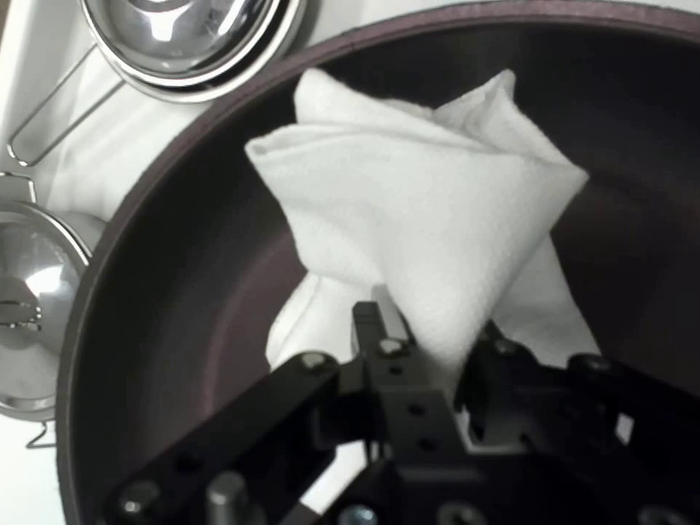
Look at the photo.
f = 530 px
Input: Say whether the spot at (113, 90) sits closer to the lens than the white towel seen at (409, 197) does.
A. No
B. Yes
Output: A
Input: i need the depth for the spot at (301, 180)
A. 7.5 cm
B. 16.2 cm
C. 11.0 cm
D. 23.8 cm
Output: B
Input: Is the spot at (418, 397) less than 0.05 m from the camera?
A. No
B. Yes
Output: A
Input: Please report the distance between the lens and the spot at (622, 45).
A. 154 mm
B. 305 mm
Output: A
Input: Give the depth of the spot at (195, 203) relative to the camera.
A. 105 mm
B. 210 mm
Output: B
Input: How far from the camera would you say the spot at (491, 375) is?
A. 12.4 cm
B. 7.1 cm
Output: A
